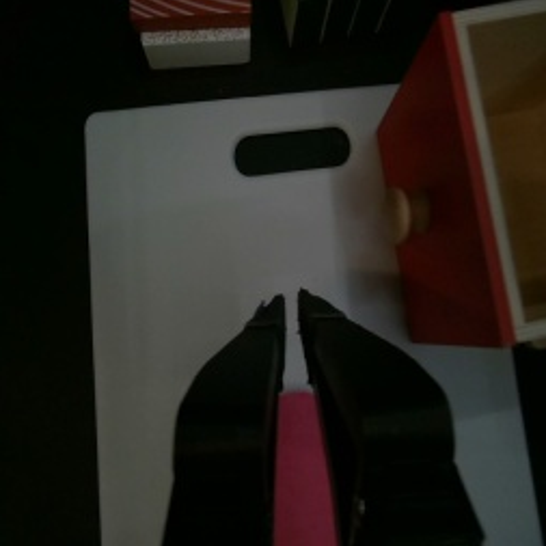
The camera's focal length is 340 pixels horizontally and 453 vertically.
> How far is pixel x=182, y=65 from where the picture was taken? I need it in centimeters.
24.6
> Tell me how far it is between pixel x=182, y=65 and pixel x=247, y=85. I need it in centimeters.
4.8
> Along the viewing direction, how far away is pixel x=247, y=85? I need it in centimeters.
24.8
